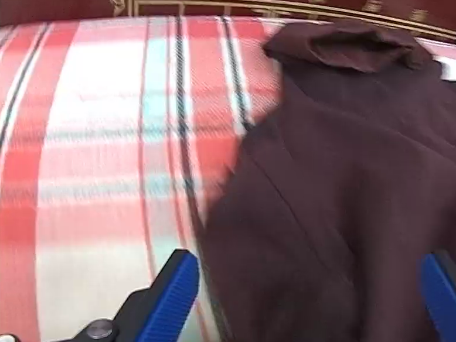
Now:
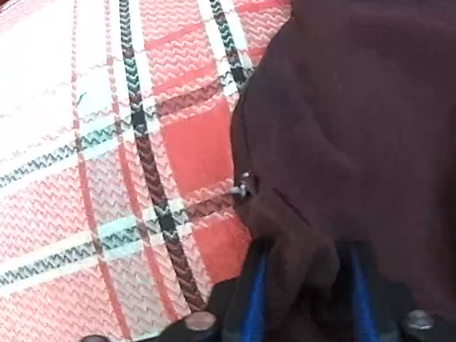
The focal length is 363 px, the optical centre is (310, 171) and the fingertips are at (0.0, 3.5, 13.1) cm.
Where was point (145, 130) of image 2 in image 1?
[185, 137]
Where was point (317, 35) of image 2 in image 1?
[292, 115]
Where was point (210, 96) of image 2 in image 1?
[228, 132]
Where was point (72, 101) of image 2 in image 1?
[139, 106]
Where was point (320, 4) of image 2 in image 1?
[297, 99]
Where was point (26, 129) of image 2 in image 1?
[100, 111]
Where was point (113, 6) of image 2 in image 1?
[172, 60]
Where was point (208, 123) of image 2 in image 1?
[224, 146]
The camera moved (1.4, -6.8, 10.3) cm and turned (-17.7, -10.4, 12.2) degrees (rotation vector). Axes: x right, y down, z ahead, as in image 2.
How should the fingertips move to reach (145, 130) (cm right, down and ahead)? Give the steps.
Match in image 1: (185, 137)
Lens distortion: large, but it mostly cancels out here
Corrected for the turn = (185, 137) rotated by (17.7, 10.4, -12.2) degrees = (233, 44)
Disparity in x = 233 − 145 = 88 px
Pixels from centre = 233 − 310 = -77 px
Depth = (focal length × move right − pixels from centre × move ahead) / disparity = (363 × 1.4 − (-77) × 10.3) / 88 = (508.2 − (-793.1)) / 88 = 1301.3 / 88 = 14.8 cm
Right of the camera ≈ -7.3 cm
Down from the camera ≈ -1.8 cm
Offset = (right, down, depth) − fingertips = (-7.3, -1.8, 14.8) − (0.0, 3.5, 13.1) = (-7.3, -5.3, 1.7) cm
Would closing now pinch that exact spot? no
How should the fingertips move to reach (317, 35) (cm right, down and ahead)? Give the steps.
Match in image 1: (292, 115)
Lens distortion: too large to triangulate
Estimated depth ≈ 14.0 cm
Right of the camera ≈ 0.3 cm
Down from the camera ≈ -5.5 cm
Offset = (right, down, depth) − fingertips = (0.3, -5.5, 14.0) − (0.0, 3.5, 13.1) = (0.3, -9.0, 0.9) cm
Would closing now pinch that exact spot? no
